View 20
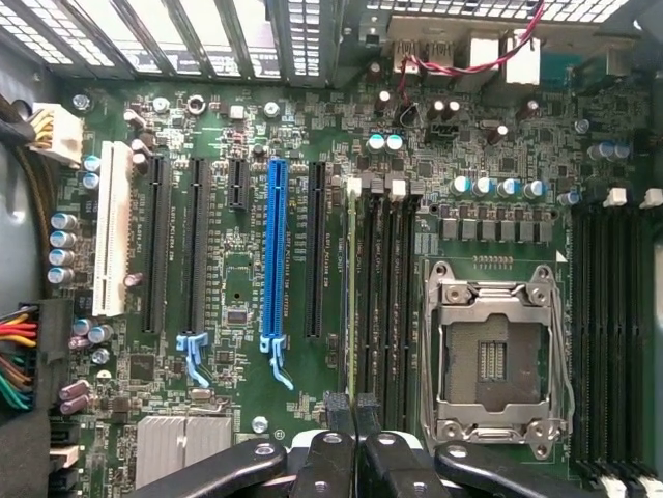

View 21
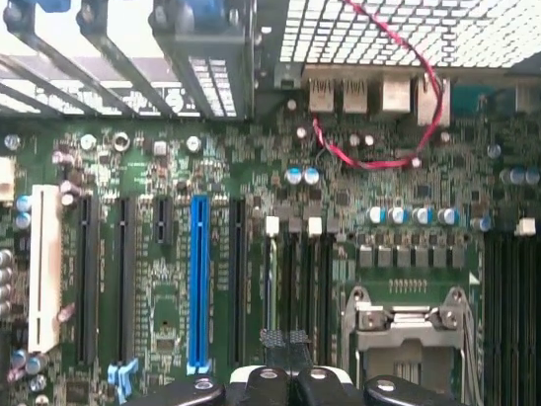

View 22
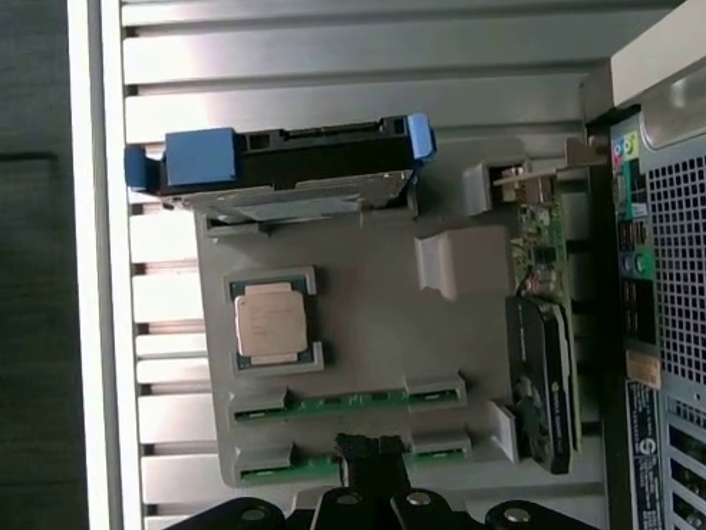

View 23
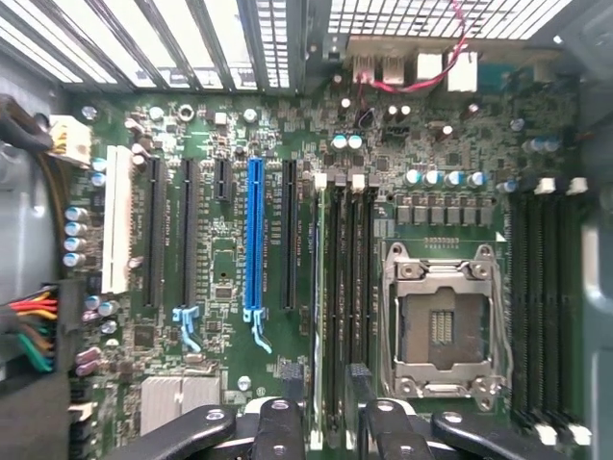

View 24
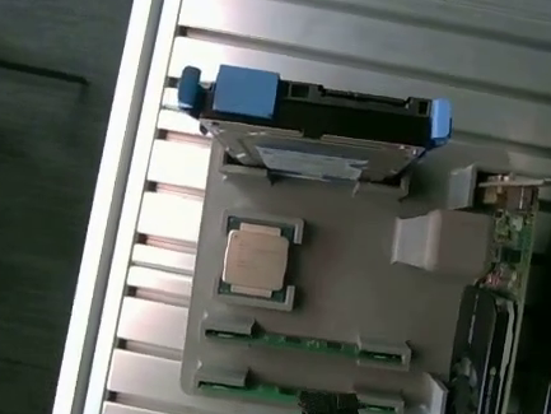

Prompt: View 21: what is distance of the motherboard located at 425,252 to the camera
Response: 215 mm, roughly.

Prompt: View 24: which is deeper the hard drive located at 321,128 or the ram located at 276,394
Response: The ram is more distant.

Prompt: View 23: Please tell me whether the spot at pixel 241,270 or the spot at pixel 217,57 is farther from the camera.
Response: That would be the spot at pixel 241,270.

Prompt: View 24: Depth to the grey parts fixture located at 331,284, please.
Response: About 361 mm.

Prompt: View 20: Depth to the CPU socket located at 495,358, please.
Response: 214 mm from the camera.

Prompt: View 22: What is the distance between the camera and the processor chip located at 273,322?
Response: It's about 352 mm away.

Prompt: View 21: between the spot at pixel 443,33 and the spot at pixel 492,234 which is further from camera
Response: The spot at pixel 492,234 sits farther back.

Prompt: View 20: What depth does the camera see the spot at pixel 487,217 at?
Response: The depth is 219 mm.

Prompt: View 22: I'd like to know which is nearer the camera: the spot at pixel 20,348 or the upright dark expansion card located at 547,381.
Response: It looks like the upright dark expansion card located at 547,381 is nearer.

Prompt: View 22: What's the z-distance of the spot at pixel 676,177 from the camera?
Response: Depth: 289 mm.

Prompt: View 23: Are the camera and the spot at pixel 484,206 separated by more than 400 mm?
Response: No.

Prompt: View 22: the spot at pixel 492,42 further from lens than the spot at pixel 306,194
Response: Yes.

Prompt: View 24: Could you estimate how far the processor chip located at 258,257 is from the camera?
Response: 353 mm or so.

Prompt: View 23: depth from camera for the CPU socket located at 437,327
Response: 232 mm, roughly.

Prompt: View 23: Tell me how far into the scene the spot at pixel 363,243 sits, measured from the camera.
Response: I'd say 233 mm.

